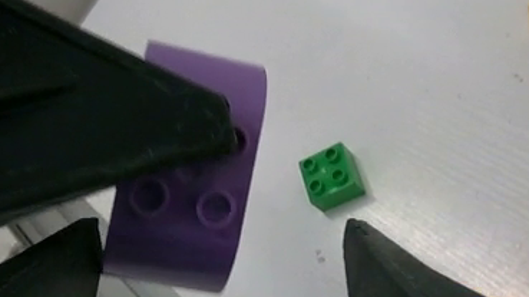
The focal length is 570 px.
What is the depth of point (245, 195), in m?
0.133
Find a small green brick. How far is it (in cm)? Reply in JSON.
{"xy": [330, 177], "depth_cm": 35.0}
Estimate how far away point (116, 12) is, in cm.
58.0
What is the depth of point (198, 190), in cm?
13.1
